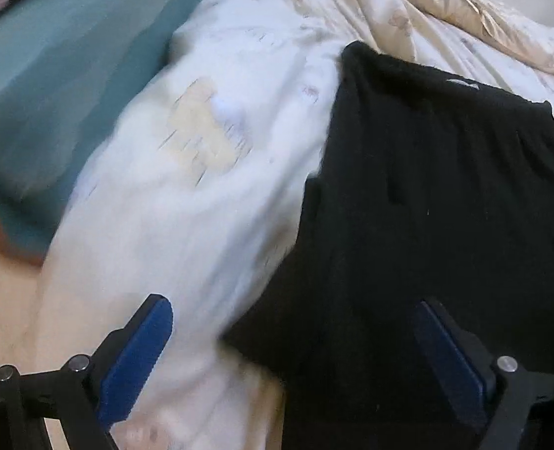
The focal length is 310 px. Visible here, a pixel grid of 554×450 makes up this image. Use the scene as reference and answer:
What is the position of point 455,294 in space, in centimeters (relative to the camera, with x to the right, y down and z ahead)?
(14.0, 5.7, 20.8)

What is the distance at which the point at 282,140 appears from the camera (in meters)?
0.215

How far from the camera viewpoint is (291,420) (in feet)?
0.547

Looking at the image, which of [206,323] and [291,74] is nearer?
[206,323]

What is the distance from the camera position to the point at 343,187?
0.230 metres

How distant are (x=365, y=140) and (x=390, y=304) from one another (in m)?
0.146

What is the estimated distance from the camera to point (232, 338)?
17.4 centimetres

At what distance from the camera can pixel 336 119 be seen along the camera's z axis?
0.265m

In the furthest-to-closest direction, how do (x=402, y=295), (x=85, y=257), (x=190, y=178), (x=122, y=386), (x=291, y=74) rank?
(x=291, y=74) > (x=402, y=295) > (x=190, y=178) > (x=85, y=257) > (x=122, y=386)

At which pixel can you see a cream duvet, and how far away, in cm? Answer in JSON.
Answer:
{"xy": [201, 174], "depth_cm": 16.6}

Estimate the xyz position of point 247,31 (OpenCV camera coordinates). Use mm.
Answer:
(-27, -165, 223)

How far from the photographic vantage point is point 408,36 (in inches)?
15.06

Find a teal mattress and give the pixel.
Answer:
(43,80)

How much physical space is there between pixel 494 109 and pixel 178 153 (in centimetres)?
40.0

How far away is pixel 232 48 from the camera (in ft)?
0.656

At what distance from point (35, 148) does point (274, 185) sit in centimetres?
15.0

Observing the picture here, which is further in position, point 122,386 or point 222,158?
point 222,158

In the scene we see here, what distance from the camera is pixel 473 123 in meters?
0.301

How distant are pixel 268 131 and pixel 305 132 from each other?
0.041 meters
